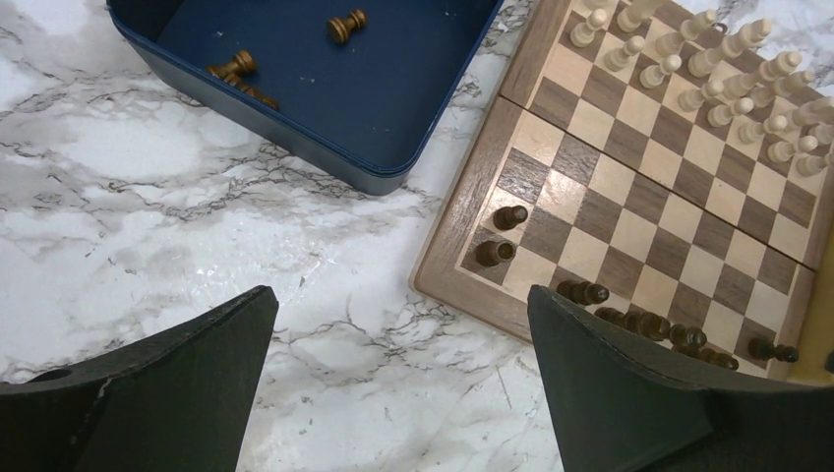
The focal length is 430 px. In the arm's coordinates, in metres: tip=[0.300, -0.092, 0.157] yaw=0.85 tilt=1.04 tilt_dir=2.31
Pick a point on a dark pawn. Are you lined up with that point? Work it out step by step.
Dark pawn: at (762, 349)
Spot straight below the gripper: (368, 302)
Error right in the image ≈ 0.281 m
Error up in the image ≈ -0.034 m
Image right, in the arm's axes = (cos(yaw), sin(yaw)) = (cos(0.85), sin(0.85)) = (0.660, 0.751)
Image up, in the arm's axes = (-sin(yaw), cos(yaw)) = (-0.751, 0.660)
Move = error right × image right + error up × image up = 0.281 × (0.660, 0.751) + (-0.034) × (-0.751, 0.660) = (0.211, 0.189) m
Goal = tip + move = (0.300, -0.092) + (0.211, 0.189) = (0.511, 0.097) m
Length of the move = √(0.211² + 0.189²) = 0.283 m
Lined up (within 0.02 m)? 0.283 ≥ 0.02, so no
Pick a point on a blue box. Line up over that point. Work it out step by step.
Blue box: at (363, 90)
Spot straight below the gripper: (368, 302)
Error right in the image ≈ -0.008 m
Error up in the image ≈ 0.145 m
Image right, in the arm's axes = (cos(yaw), sin(yaw)) = (cos(0.85), sin(0.85)) = (0.660, 0.751)
Image up, in the arm's axes = (-sin(yaw), cos(yaw)) = (-0.751, 0.660)
Move = error right × image right + error up × image up = -0.008 × (0.660, 0.751) + 0.145 × (-0.751, 0.660) = (-0.114, 0.090) m
Goal = tip + move = (0.300, -0.092) + (-0.114, 0.090) = (0.186, -0.002) m
Length of the move = √((-0.114)² + 0.090²) = 0.145 m
Already lined up (within 0.02 m)? 0.145 ≥ 0.02, so no
